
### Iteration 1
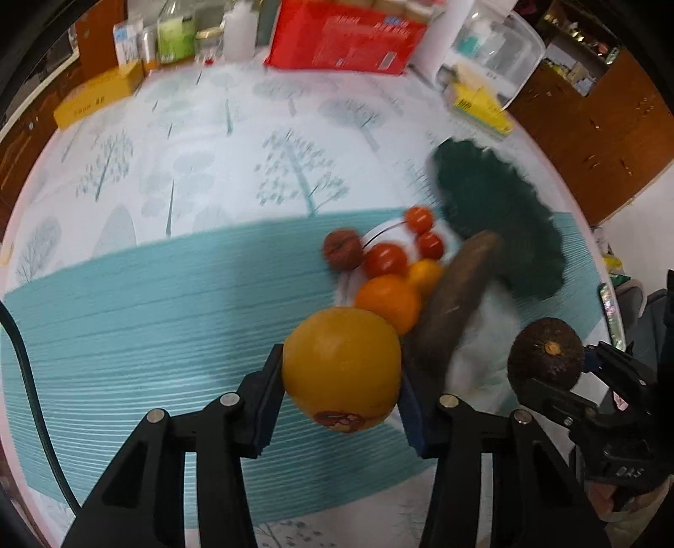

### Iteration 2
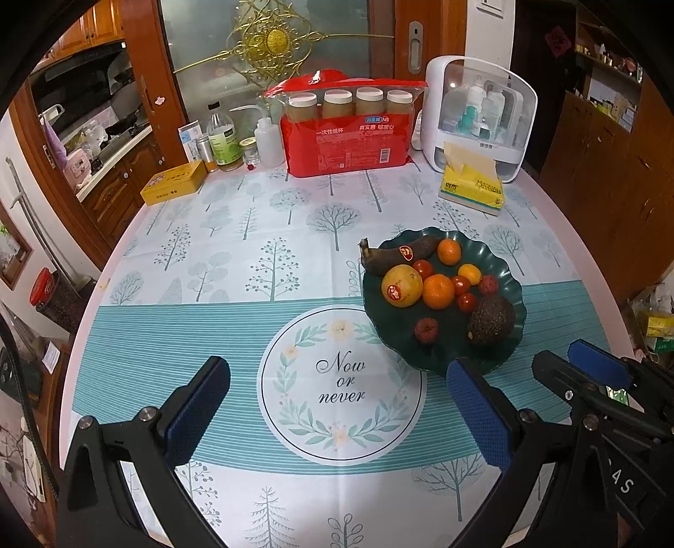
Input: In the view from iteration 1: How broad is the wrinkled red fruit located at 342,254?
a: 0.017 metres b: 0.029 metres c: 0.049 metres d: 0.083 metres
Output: b
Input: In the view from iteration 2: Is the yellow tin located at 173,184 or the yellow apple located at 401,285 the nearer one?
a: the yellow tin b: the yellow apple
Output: b
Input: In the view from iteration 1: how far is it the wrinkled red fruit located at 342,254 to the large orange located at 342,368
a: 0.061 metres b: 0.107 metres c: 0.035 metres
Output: b
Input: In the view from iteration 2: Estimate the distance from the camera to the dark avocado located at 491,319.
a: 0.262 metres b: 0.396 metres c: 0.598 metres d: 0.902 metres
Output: a
